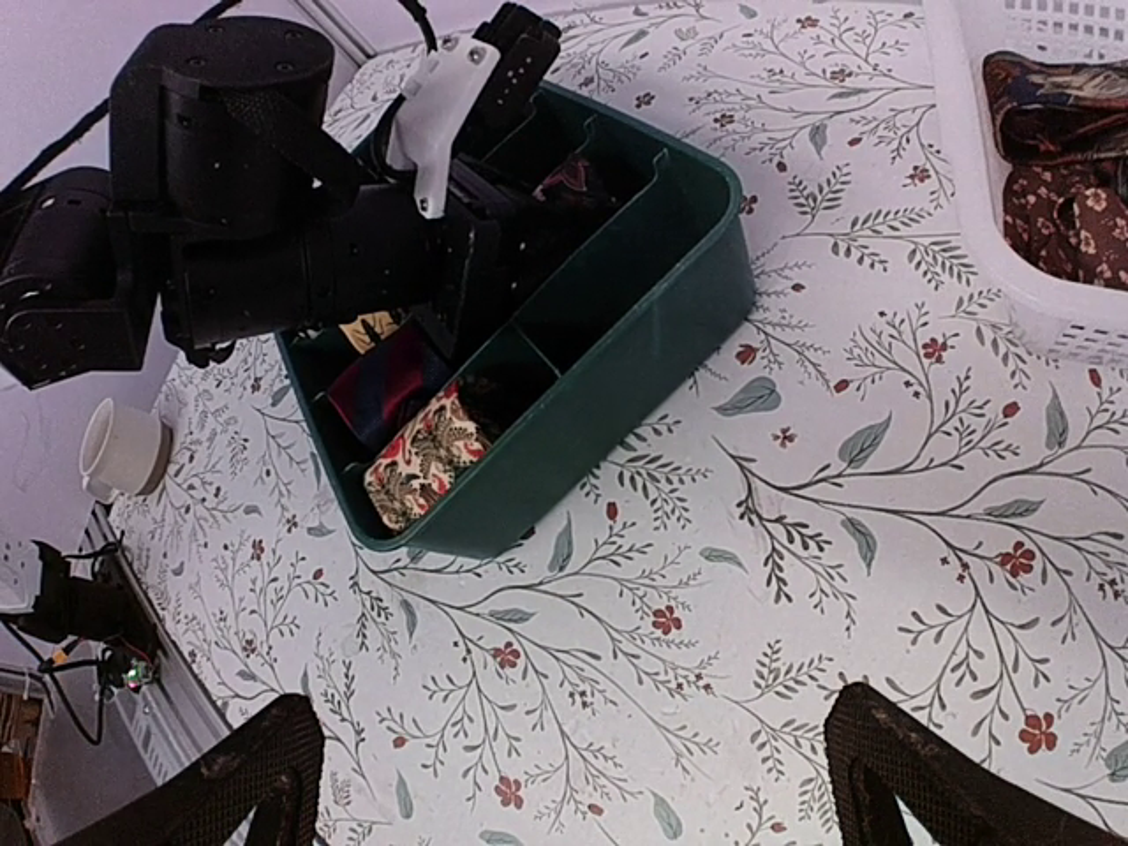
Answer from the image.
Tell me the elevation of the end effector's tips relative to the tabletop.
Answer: 0.177 metres
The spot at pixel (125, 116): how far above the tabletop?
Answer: 0.257 metres
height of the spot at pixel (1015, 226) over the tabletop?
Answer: 0.026 metres
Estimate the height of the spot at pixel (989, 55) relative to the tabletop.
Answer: 0.038 metres
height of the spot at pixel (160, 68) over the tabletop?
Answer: 0.259 metres
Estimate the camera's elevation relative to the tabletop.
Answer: 0.272 metres
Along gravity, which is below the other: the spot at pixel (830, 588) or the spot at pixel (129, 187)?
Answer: the spot at pixel (830, 588)
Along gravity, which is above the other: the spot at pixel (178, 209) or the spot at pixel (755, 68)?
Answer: the spot at pixel (178, 209)
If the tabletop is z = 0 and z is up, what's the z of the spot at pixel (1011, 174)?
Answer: 0.016 metres
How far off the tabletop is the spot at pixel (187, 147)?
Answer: 0.236 metres
